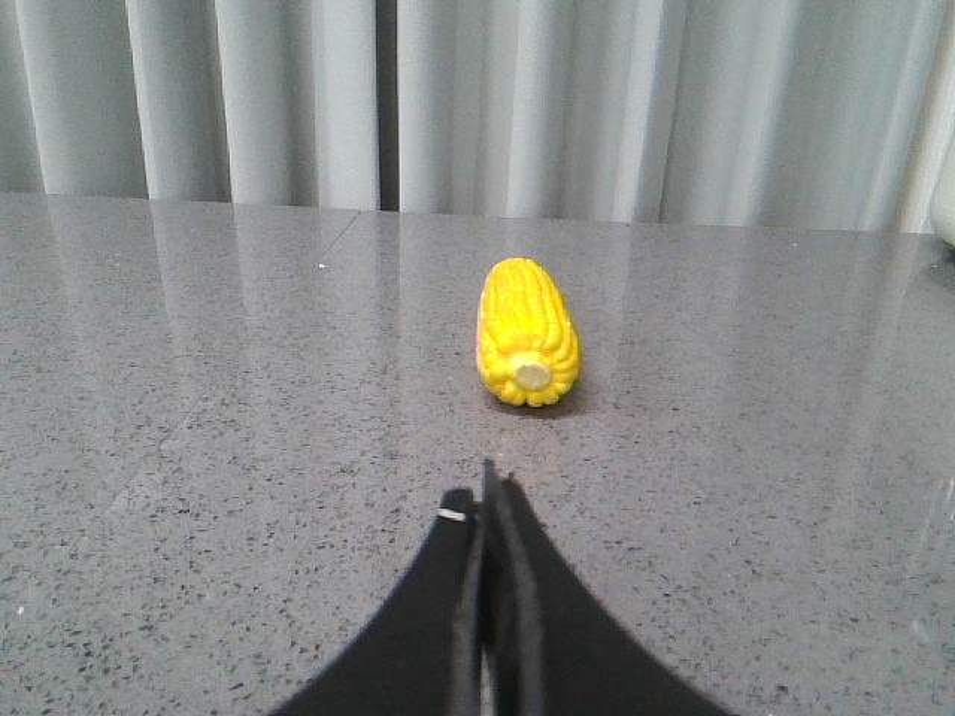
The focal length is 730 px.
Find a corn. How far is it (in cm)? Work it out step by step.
Pixel: (528, 346)
Edges: (478, 332), (575, 332)
Span in pixels = 575 − 478 = 97 px
True span ≈ 4.8 cm
Distance = focal length × true span ÷ span in pixels = 730 × 4.8 ÷ 97 = 36.1 cm
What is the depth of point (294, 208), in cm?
74.7
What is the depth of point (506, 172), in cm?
73.6
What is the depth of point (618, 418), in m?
0.36
